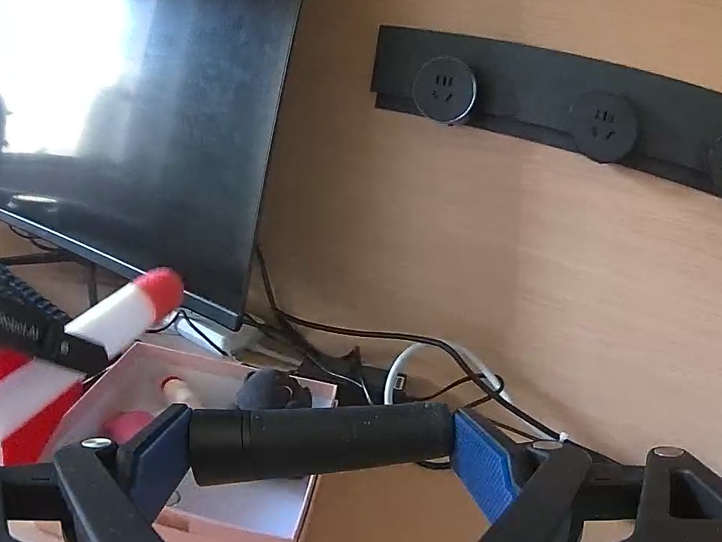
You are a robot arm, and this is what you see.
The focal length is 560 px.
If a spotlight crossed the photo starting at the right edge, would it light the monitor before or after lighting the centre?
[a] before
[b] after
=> [b] after
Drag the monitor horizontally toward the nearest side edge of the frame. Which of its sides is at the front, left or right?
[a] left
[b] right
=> [a] left
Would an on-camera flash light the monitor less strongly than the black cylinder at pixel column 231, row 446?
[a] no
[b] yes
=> [b] yes
